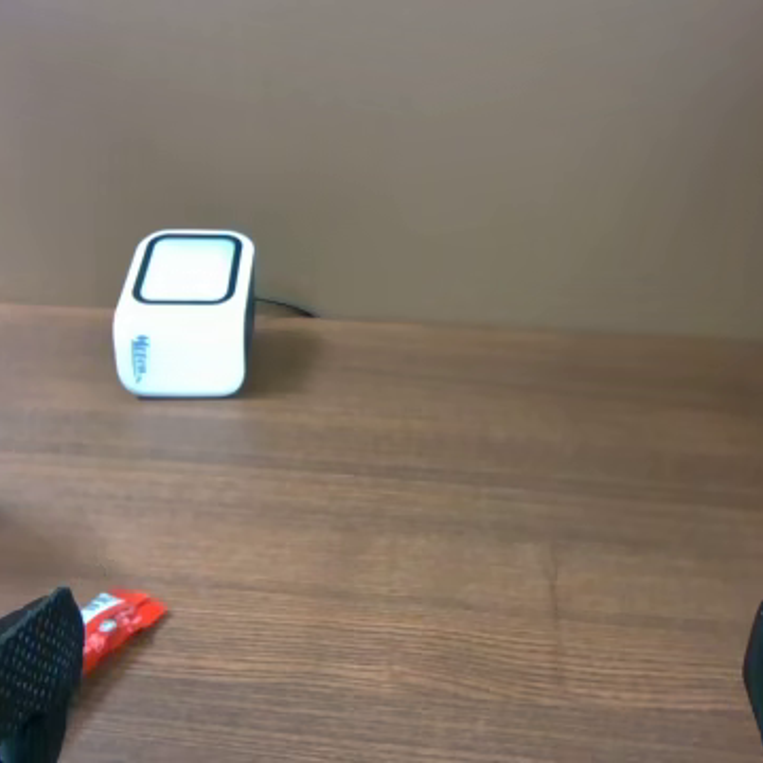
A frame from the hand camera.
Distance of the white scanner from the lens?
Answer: about 47.6cm
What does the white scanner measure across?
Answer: about 9.2cm
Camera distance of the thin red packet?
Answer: about 30.5cm
